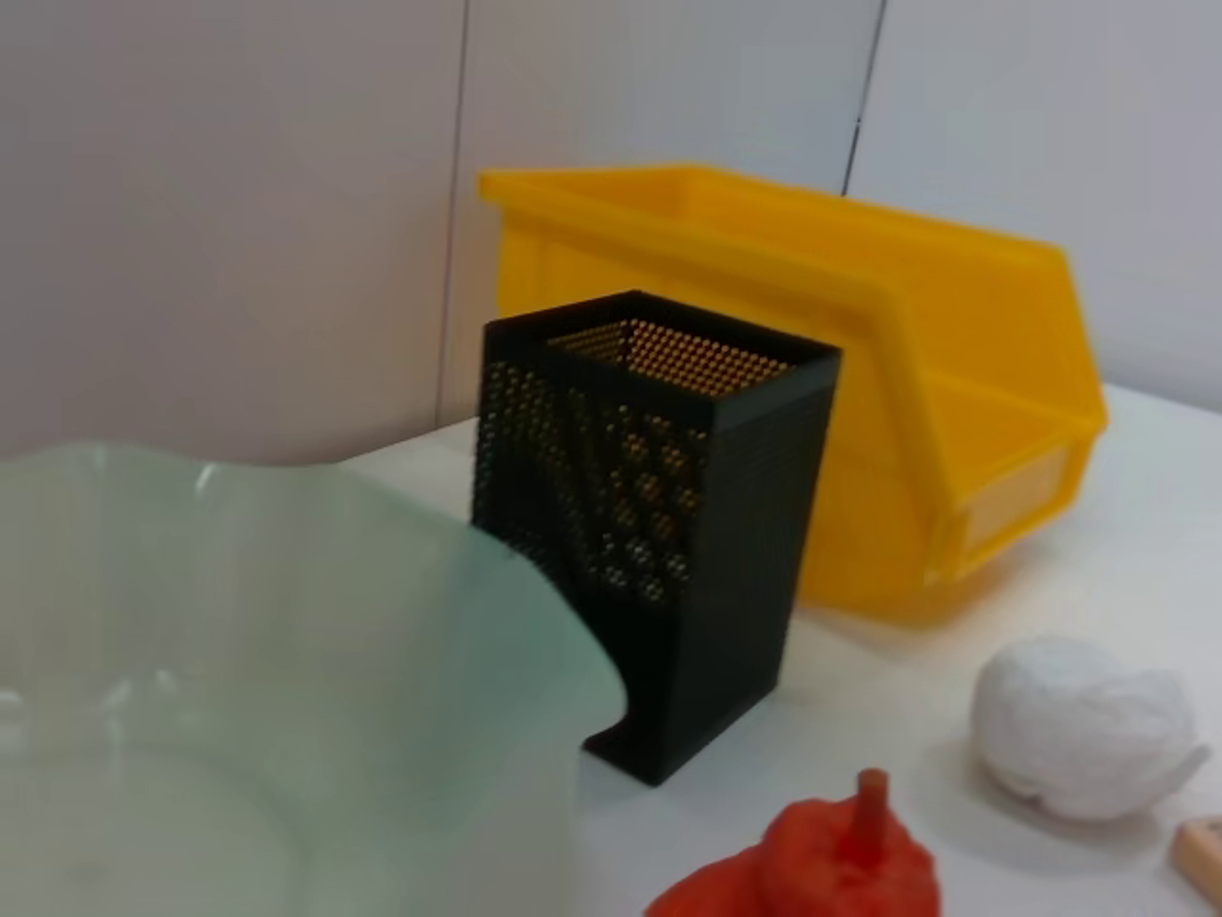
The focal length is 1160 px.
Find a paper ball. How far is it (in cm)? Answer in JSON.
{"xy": [1079, 726], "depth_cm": 30.3}
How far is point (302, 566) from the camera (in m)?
0.31
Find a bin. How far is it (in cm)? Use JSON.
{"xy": [860, 383], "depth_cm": 37.0}
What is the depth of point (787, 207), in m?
0.52
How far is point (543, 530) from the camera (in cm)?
30.5
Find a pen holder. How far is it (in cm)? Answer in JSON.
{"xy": [650, 518], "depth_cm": 28.4}
